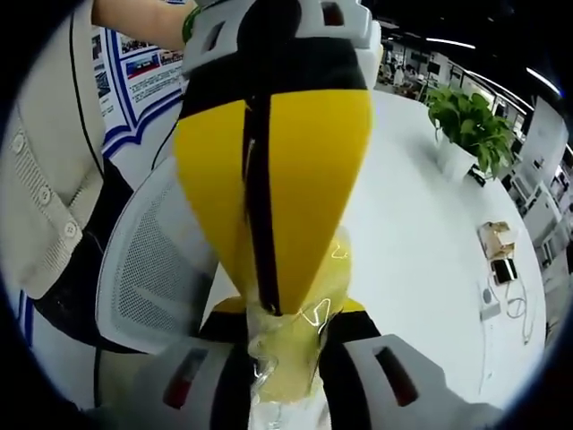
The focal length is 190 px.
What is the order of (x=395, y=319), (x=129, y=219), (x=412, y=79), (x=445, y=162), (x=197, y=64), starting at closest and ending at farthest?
(x=197, y=64)
(x=129, y=219)
(x=395, y=319)
(x=445, y=162)
(x=412, y=79)

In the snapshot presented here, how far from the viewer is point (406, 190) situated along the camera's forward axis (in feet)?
1.425

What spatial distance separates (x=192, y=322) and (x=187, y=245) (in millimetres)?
143

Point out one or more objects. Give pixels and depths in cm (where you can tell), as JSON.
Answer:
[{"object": "white mesh chair", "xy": [148, 269]}, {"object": "small phone stand", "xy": [500, 245]}, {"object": "potted plant", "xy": [471, 125]}, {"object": "white table", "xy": [421, 223], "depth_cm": 36.2}, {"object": "pale yellow silicone block", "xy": [287, 353]}]

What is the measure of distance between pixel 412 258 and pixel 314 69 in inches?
15.17

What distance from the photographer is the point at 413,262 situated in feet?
0.999

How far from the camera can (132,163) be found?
105.6 cm

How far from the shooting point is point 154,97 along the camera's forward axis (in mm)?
1127

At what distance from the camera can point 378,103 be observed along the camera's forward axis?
3.231 feet

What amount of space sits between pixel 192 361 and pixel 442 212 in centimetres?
56.3

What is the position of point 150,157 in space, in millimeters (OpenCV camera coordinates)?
(-1164, -469, 1249)

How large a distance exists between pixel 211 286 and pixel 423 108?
1805 millimetres

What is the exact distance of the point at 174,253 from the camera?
0.927ft

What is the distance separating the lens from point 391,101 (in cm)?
107.0

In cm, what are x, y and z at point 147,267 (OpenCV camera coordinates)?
(-21.8, 8.6, 22.5)

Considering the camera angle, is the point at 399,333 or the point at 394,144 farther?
the point at 394,144

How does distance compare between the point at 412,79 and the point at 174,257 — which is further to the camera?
the point at 412,79

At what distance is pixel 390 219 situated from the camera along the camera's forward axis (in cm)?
37.4
